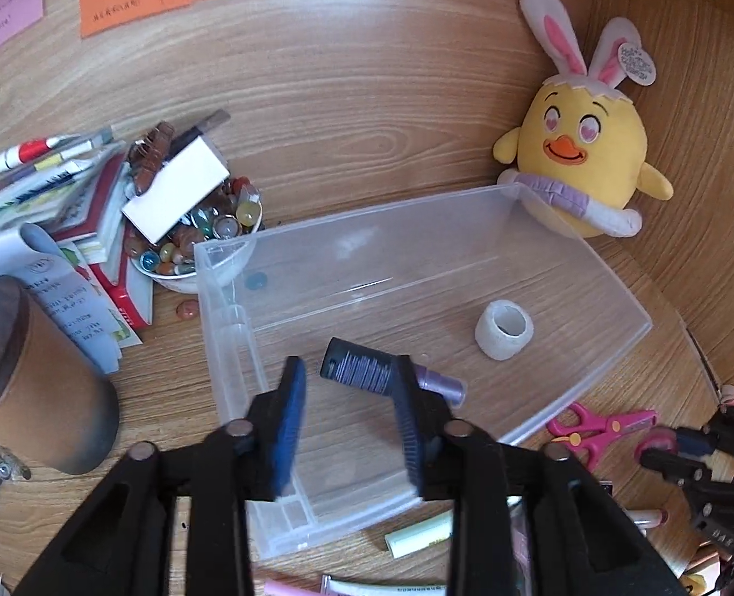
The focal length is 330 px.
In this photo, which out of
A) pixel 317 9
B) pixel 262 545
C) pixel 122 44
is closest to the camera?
pixel 262 545

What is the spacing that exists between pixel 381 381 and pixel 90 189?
0.208m

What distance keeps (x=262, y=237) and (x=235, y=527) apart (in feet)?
0.529

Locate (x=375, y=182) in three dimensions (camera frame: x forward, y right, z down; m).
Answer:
(0.326, 0.009, -0.118)

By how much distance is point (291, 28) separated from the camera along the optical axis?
182 mm

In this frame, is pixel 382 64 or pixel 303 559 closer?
pixel 303 559

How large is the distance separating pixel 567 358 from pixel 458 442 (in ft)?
0.677

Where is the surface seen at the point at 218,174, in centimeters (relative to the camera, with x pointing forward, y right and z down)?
(18.4, -9.3, -7.7)

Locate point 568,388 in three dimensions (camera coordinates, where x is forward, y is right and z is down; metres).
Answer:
(0.210, 0.153, 0.069)

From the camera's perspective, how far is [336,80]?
9.06 inches

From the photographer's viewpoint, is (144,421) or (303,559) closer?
(303,559)

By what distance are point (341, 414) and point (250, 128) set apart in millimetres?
227

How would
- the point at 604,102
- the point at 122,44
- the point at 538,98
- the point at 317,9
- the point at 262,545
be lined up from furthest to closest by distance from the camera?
the point at 538,98
the point at 604,102
the point at 317,9
the point at 122,44
the point at 262,545

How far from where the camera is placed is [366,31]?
204 mm

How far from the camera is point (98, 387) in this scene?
151mm

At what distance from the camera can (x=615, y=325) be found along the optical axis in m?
0.193

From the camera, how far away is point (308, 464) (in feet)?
0.567

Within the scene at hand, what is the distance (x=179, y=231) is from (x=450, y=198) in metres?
0.191

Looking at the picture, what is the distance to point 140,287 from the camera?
202mm

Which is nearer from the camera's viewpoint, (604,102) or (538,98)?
(604,102)

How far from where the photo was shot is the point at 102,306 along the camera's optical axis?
16.8 cm

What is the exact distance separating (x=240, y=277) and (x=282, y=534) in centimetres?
15.6

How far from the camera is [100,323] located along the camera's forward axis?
175mm
